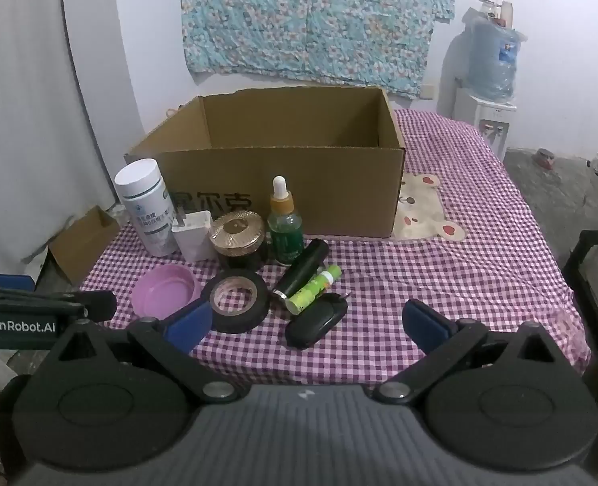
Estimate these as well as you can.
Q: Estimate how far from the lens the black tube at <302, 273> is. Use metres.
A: The distance from the camera to the black tube at <302, 273> is 0.290 m.
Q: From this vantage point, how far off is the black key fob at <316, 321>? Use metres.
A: Seen from the camera, the black key fob at <316, 321> lies at a depth of 0.256 m.
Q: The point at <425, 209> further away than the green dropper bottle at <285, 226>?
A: yes
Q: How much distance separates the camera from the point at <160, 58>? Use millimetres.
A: The z-distance from the camera to the point at <160, 58> is 1032 mm.
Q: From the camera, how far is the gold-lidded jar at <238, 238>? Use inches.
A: The camera is separated from the gold-lidded jar at <238, 238> by 11.6 in.
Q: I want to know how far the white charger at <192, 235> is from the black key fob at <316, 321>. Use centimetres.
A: The black key fob at <316, 321> lies at a distance from the white charger at <192, 235> of about 16.3 cm.
